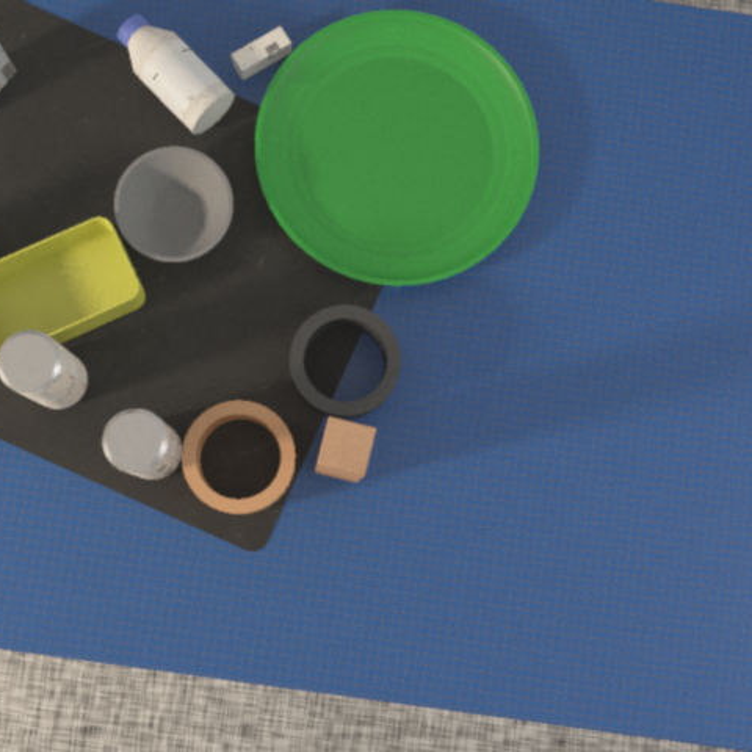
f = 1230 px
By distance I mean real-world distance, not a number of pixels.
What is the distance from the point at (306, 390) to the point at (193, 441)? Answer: 0.11 m
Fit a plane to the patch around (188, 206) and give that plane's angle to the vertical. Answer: 89°
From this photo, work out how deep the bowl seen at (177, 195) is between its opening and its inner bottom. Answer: 0.03 m
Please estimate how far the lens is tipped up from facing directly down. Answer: 8°
